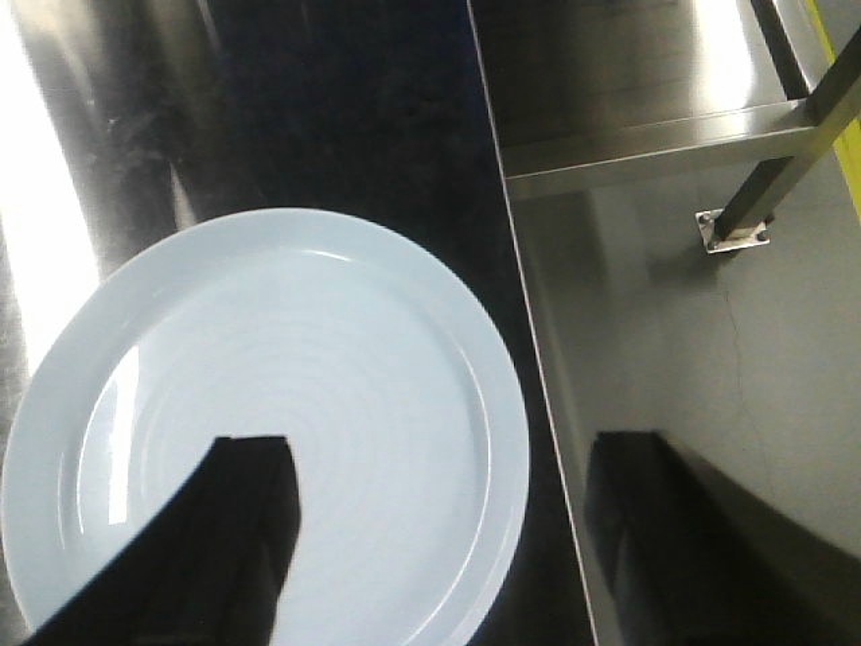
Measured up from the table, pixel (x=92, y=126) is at 0.0 inches.
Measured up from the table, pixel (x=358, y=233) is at 0.8 inches.
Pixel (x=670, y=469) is 5.6 inches above the table.
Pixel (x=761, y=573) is 6.3 inches above the table.
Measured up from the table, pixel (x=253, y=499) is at 6.0 inches.
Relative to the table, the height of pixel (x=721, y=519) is 6.0 inches.
